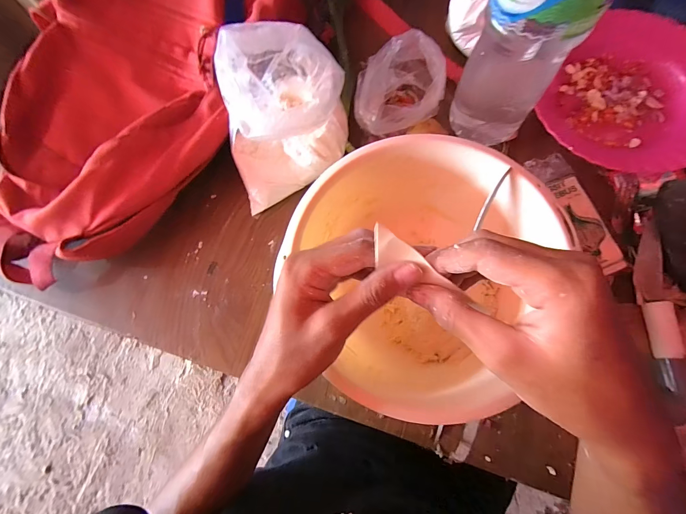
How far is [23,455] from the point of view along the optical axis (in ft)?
3.514

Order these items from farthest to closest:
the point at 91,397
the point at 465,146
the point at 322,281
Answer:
the point at 91,397
the point at 465,146
the point at 322,281

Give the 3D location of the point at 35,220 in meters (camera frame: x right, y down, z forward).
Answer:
(-0.337, -0.040, 0.352)

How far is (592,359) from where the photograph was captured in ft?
0.466

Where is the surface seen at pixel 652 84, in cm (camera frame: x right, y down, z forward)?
(38.9, -21.7, 40.4)

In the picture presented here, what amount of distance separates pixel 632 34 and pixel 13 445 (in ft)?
6.066

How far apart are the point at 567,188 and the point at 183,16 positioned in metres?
0.522

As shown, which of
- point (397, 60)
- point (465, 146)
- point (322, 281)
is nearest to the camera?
point (322, 281)

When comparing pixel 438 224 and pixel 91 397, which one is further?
pixel 91 397

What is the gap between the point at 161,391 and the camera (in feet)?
3.568

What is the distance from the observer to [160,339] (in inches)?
14.66

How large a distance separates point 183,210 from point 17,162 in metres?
0.205

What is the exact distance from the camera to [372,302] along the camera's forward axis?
7.29 inches

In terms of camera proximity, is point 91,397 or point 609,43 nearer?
point 609,43

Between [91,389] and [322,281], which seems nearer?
[322,281]

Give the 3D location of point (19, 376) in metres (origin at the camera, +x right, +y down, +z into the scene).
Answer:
(-1.143, 0.422, 1.138)

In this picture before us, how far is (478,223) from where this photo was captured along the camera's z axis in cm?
30.7

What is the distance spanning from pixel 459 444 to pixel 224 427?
24.1 cm

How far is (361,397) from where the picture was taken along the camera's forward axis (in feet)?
0.849

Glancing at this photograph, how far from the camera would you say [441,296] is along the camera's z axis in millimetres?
186

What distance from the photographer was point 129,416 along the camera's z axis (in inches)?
42.41

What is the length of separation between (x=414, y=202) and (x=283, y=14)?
28.3cm

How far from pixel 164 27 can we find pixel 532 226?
518mm
